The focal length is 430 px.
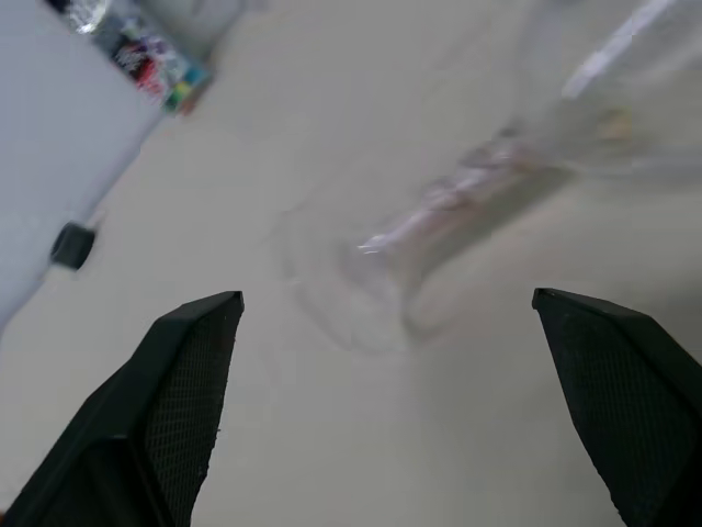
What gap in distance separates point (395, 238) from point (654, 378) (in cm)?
16.6

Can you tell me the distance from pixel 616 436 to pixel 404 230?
159 millimetres

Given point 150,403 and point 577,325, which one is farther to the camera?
point 577,325

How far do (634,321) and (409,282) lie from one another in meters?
0.14

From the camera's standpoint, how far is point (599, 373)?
77mm

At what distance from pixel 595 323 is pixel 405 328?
5.02 inches

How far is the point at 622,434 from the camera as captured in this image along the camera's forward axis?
71mm

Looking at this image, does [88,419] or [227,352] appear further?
[227,352]

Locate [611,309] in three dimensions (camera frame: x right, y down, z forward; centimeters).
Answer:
(5.0, 0.8, 8.0)

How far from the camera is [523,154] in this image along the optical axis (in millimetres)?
188

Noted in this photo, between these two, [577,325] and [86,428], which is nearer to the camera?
[86,428]

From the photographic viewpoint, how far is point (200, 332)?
75 millimetres

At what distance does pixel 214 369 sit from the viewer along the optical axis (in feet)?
0.27

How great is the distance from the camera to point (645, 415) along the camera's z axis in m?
0.07

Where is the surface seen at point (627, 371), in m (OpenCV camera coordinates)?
(0.046, 0.017, 0.069)

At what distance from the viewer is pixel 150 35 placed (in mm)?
493

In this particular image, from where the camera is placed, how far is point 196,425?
0.07 m

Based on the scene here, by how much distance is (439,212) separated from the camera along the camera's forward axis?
0.21 m

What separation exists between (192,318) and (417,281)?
146mm

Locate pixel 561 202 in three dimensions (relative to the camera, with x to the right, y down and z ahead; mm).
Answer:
(85, -25, 171)

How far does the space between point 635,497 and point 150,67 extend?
580 mm
